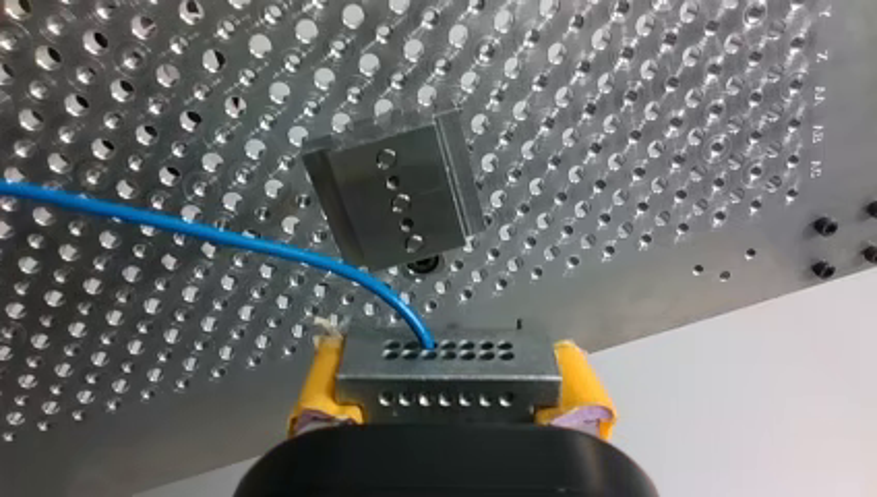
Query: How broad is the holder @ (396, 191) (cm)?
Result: It's about 4 centimeters across.
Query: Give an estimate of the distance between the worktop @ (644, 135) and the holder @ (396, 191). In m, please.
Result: Looks like 0.17 meters.
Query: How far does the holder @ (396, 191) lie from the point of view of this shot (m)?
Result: Close to 0.17 meters.
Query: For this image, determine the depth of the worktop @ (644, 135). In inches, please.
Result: About 12 inches from the camera.
